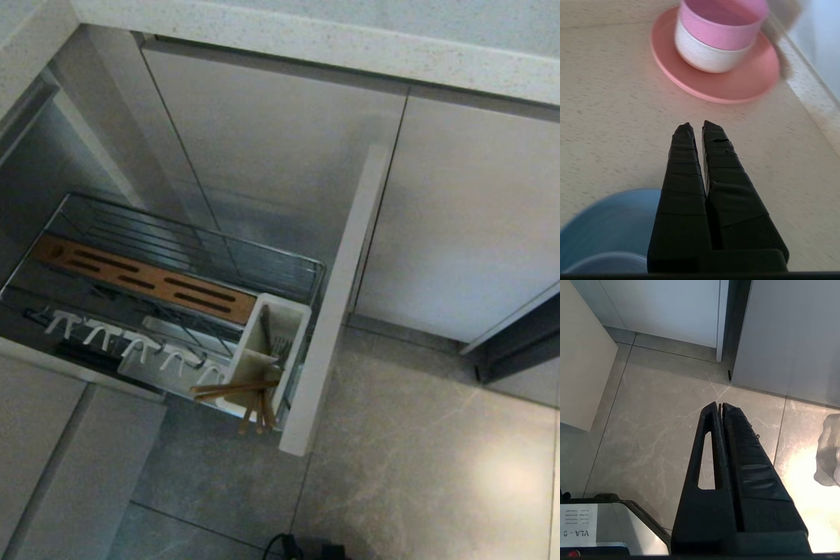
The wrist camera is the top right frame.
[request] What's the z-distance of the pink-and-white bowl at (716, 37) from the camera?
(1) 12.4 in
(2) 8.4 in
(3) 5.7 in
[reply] 1
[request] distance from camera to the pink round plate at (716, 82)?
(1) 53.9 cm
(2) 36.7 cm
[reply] 2
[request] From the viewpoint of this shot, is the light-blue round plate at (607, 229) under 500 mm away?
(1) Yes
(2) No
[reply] 1
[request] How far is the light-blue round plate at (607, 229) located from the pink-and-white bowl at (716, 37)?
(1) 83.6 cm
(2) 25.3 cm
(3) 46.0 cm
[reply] 2
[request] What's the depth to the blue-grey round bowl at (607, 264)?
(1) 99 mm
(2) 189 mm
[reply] 2
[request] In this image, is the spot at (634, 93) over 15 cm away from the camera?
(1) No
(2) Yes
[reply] 2
